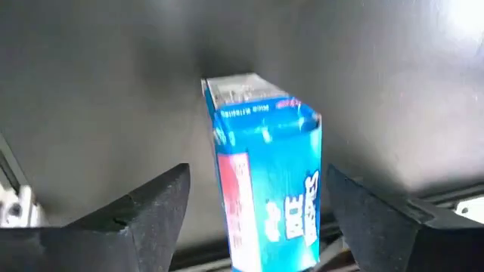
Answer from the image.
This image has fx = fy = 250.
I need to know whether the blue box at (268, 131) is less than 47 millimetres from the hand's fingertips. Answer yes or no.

Yes.

